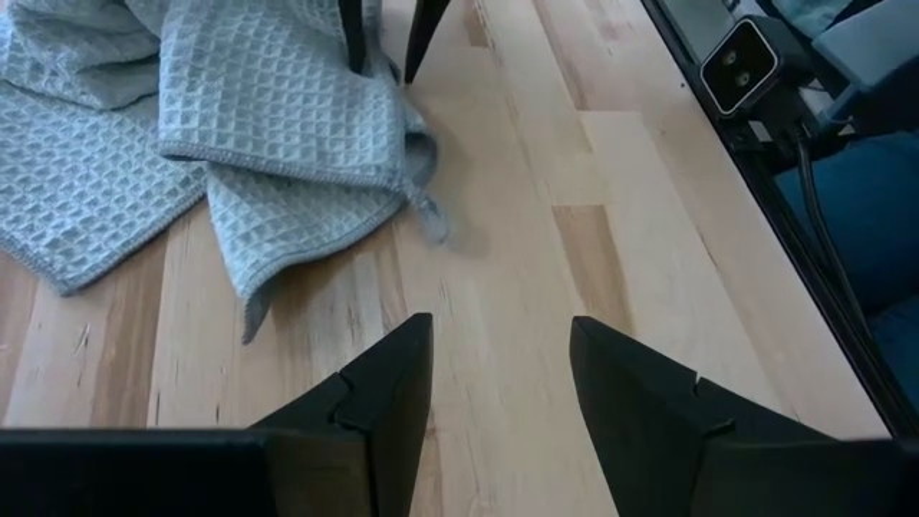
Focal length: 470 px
**Question:** Could you work out how far sideways the hand must move to line up with the cloth at (216, 137)? Answer in inches. Round it. Count left as positive.
**Answer:** 5

**Question:** The cloth at (216, 137): still ahead of the fingertips after they advance 7.4 inches in the direction they face? (Y/N)
**Answer:** N.

